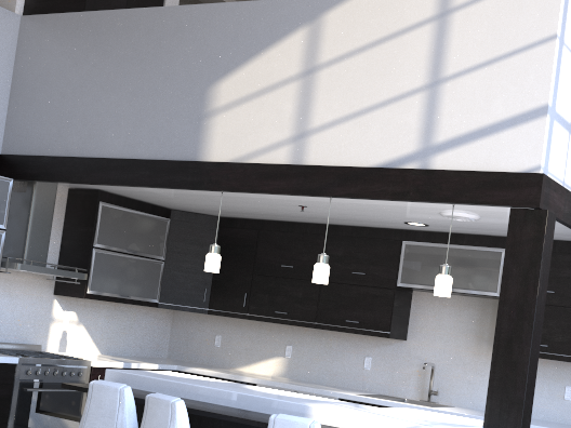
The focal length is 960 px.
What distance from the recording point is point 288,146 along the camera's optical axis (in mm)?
6235

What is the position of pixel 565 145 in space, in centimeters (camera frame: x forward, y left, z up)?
(563, -165, 41)

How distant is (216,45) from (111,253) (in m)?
2.36

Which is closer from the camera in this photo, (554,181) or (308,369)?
(554,181)

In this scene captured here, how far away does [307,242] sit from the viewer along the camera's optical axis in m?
8.40

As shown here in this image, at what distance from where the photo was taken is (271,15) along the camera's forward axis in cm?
648

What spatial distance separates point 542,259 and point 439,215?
1632mm

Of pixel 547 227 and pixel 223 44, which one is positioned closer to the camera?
pixel 547 227

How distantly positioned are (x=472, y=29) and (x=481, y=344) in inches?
118

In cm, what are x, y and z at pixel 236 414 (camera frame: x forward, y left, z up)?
(507, 26, -107)

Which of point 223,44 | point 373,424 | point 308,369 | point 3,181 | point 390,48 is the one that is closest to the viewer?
point 373,424

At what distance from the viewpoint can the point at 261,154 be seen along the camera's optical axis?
6341 mm

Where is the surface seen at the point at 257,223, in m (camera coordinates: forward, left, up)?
(8.72, 0.25, -0.09)

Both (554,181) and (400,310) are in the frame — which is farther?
(400,310)

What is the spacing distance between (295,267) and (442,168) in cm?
302

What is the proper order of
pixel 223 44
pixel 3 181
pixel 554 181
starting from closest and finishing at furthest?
pixel 554 181
pixel 223 44
pixel 3 181

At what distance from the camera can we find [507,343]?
5.21m

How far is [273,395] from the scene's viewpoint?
5.56m

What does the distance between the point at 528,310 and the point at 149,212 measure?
431cm

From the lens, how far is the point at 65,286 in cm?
813

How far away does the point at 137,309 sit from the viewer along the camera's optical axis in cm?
908

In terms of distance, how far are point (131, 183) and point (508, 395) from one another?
10.2ft

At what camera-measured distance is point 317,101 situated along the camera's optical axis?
617cm
